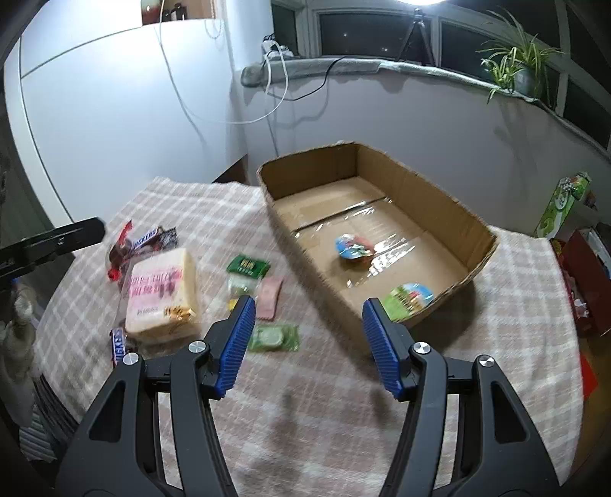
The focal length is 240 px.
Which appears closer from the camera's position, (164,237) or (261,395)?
(261,395)

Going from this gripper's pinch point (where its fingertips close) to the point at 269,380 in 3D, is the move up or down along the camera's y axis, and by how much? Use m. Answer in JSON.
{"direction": "down", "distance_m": 0.075}

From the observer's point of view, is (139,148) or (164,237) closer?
(164,237)

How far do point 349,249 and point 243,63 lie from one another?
75.4 cm

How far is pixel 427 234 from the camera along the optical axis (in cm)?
26.0

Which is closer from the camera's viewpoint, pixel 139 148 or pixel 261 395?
pixel 261 395

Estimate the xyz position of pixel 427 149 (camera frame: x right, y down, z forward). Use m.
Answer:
(0.338, -0.258, 0.566)

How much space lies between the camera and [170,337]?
0.176 metres

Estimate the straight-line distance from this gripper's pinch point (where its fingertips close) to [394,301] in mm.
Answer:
89

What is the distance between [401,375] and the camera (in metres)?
0.066

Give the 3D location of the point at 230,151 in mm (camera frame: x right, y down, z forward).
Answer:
(-254, -298, 718)

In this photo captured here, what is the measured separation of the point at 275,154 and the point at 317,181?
48.4 centimetres

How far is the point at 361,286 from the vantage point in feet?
0.726

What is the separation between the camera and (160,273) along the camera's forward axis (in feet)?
0.693

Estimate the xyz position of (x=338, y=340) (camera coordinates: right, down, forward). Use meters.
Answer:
(0.027, 0.085, 0.188)

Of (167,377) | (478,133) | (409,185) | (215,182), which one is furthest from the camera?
(215,182)

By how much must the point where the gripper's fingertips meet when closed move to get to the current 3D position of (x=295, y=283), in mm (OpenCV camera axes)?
(-13, 6, 107)

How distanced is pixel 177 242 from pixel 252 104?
1.911 feet

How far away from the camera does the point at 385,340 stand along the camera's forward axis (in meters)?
0.081

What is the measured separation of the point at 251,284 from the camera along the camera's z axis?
0.230 meters

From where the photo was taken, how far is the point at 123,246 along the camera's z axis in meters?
0.234

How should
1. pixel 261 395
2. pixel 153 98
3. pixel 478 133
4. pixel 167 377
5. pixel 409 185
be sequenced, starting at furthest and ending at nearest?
pixel 478 133, pixel 153 98, pixel 409 185, pixel 261 395, pixel 167 377

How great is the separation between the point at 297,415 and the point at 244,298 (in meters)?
0.111

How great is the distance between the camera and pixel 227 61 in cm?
55.0

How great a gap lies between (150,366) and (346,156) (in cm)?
35.1

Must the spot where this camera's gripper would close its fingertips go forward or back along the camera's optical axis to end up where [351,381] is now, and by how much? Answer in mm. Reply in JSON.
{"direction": "forward", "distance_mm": 31}
